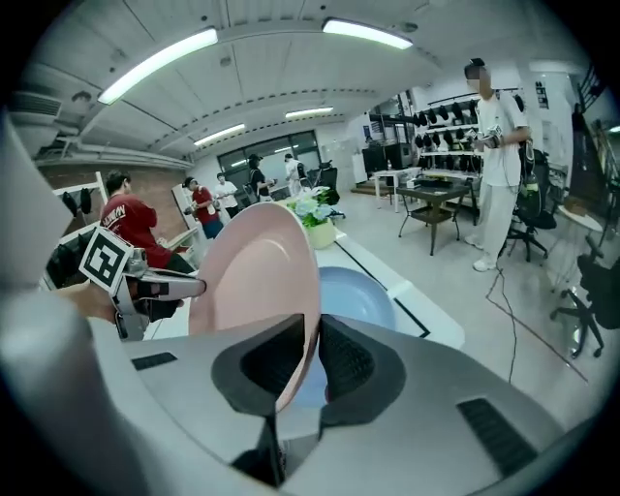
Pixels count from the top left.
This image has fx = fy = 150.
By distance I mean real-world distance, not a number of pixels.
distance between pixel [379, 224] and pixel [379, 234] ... 0.38 meters
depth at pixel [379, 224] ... 2.31 meters
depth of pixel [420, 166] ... 2.35 meters
